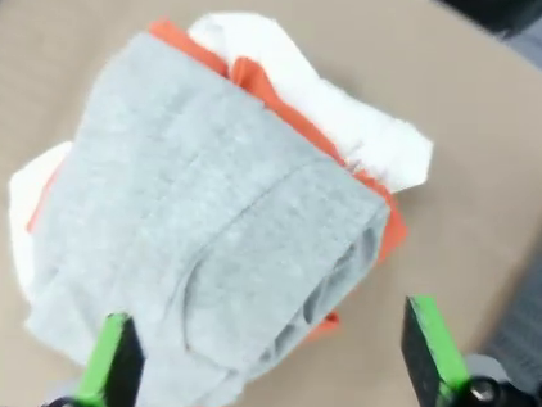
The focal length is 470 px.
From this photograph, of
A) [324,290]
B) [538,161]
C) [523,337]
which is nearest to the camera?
[324,290]

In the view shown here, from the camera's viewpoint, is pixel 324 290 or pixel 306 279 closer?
pixel 306 279

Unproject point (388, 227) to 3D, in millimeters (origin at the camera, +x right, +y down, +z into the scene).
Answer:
(68, 14, 267)

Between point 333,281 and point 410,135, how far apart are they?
0.12 meters

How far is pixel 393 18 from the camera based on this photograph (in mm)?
353

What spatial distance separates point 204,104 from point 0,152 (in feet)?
0.83

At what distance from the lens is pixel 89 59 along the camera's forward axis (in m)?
0.37

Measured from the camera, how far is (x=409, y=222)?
35.9cm

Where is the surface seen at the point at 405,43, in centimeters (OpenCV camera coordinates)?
(10.8, -13.0, 35.3)

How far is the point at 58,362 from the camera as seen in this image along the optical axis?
386 mm

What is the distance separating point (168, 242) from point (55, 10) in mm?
271

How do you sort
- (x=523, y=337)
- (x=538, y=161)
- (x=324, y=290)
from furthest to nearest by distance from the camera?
(x=538, y=161), (x=523, y=337), (x=324, y=290)

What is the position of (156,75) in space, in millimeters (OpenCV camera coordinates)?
(-63, -70, 245)

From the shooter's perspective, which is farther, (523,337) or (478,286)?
(478,286)

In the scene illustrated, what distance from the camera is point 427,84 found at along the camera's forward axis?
0.35m

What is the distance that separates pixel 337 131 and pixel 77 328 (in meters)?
0.23

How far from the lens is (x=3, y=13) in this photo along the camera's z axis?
1.223 ft

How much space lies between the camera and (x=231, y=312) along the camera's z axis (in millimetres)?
251

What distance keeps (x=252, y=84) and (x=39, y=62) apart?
0.23 metres

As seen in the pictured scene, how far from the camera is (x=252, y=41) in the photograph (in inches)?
11.92

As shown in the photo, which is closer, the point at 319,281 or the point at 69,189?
the point at 319,281

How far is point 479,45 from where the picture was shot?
0.35 meters

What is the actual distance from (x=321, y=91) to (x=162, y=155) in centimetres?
12.1
